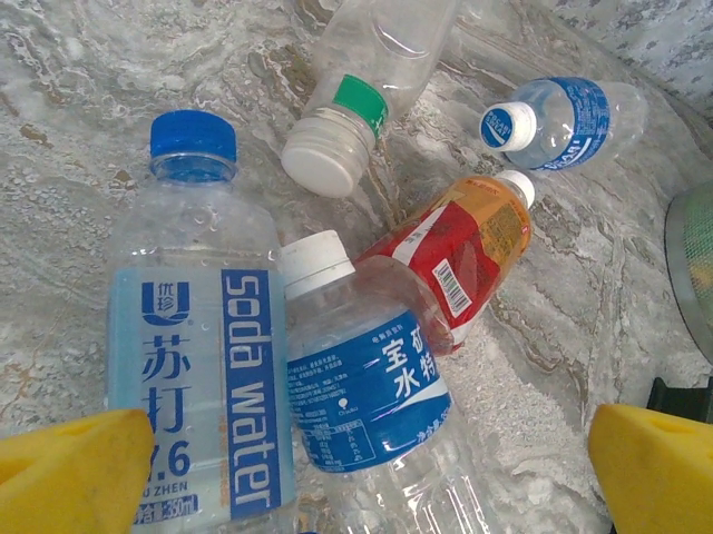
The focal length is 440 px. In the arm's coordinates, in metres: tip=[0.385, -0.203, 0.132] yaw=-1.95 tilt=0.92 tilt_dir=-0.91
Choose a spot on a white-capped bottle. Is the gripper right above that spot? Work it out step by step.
White-capped bottle: at (368, 389)
Going straight down, the gripper lands at: (271, 423)
Offset right in the image ~ 0.033 m
Offset up in the image ~ 0.011 m
Image right, in the arm's axes = (cos(yaw), sin(yaw)) = (cos(-1.95), sin(-1.95)) = (-0.370, -0.929)
Image up, in the arm's axes = (-sin(yaw), cos(yaw)) = (0.929, -0.370)
Move = offset right * image right + offset up * image up = 0.033 * (-0.370, -0.929) + 0.011 * (0.929, -0.370) = (-0.002, -0.035) m
Target = tip + move = (0.385, -0.203) + (-0.002, -0.035) = (0.383, -0.238) m
Length of the move = sqrt((-0.002)**2 + (-0.035)**2) = 0.035 m
Lined up (within 0.02 m)? 0.035 >= 0.02, so no
